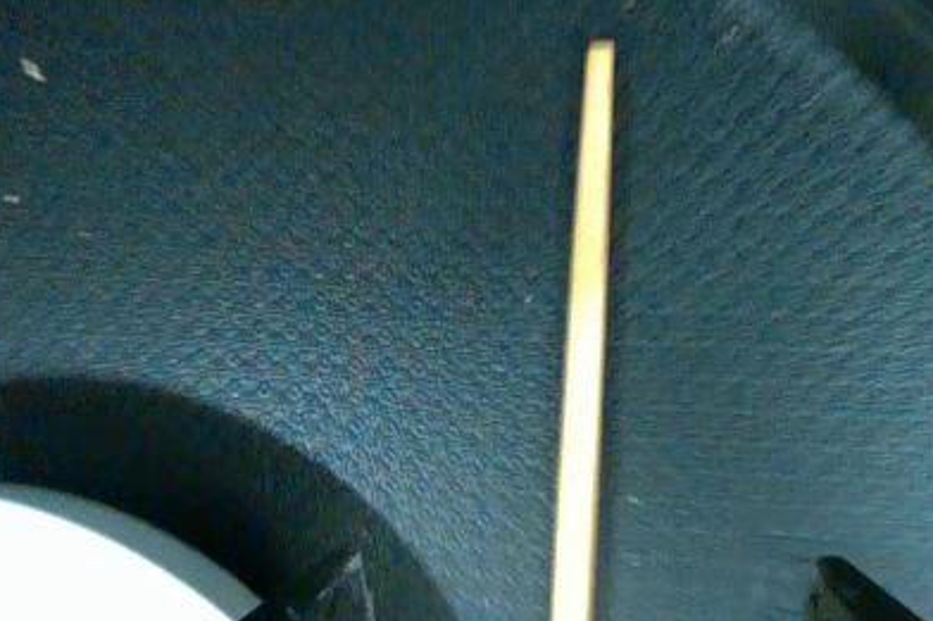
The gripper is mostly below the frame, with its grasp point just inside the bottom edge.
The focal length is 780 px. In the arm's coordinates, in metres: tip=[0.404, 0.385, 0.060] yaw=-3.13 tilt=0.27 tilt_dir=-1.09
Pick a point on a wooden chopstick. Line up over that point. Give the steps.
Wooden chopstick: pixel (577, 491)
Spot straight below the gripper: (612, 426)
Offset right in the picture: about -0.007 m
Offset up in the picture: about -0.015 m
Picture right, in the arm's axes = (cos(yaw), sin(yaw)) = (cos(-3.13), sin(-3.13)) = (-1.000, -0.012)
Picture up, in the arm's axes = (-sin(yaw), cos(yaw)) = (0.012, -1.000)
Move = offset right * picture right + offset up * picture up = -0.007 * (-1.000, -0.012) + (-0.015) * (0.012, -1.000) = (0.007, 0.015) m
Goal = tip + move = (0.404, 0.385) + (0.007, 0.015) = (0.411, 0.400) m
Distance to move = sqrt(0.007^2 + 0.015^2) = 0.017 m
Lined up before moving (within 0.02 m)? 0.017 < 0.02, so yes
